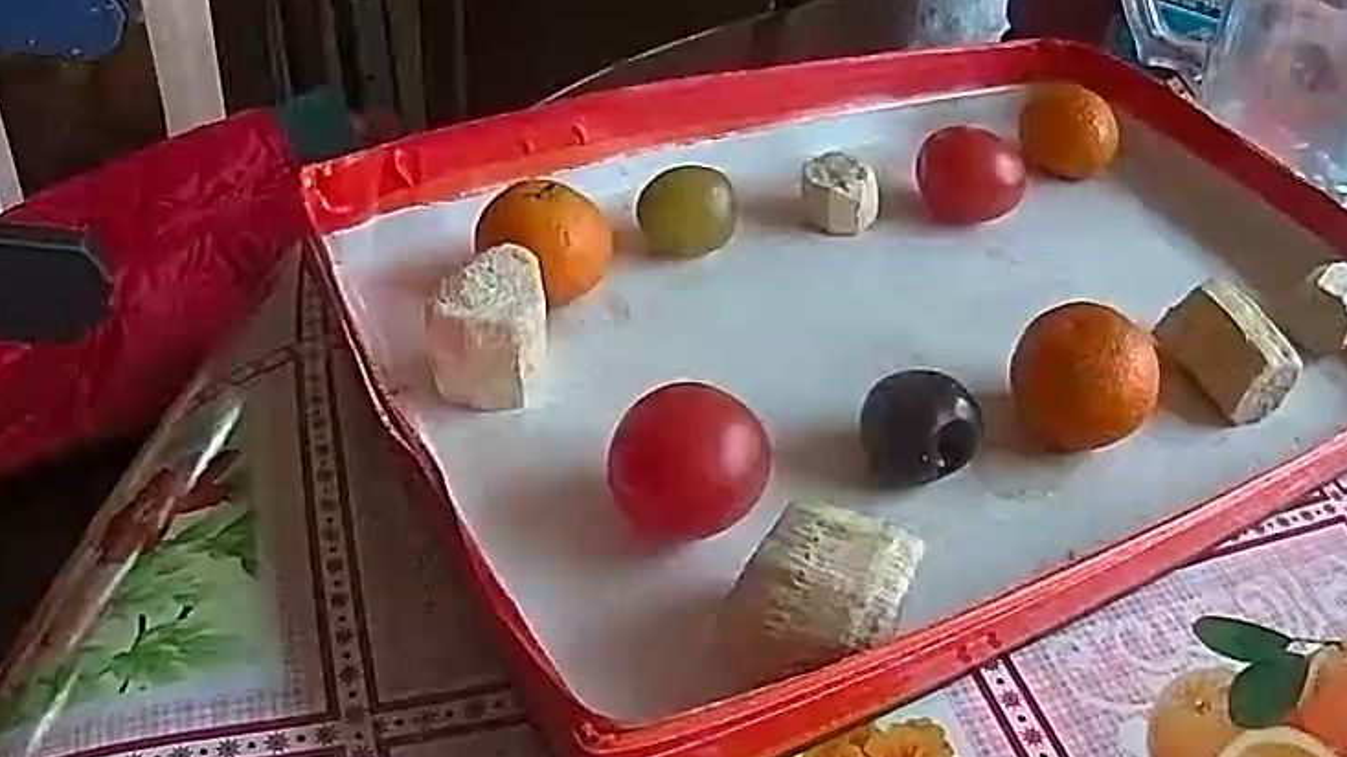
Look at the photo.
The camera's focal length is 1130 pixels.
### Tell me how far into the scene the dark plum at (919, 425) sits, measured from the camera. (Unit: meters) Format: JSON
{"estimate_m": 0.237}

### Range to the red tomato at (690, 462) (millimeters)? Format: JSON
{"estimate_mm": 218}

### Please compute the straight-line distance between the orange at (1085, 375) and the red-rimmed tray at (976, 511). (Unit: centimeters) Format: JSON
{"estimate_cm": 4.1}

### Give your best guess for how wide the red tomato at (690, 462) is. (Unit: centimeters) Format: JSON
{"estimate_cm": 3.3}

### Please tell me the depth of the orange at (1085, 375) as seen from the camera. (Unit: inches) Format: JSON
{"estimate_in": 9.5}

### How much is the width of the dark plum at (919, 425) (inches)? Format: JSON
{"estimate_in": 1.1}

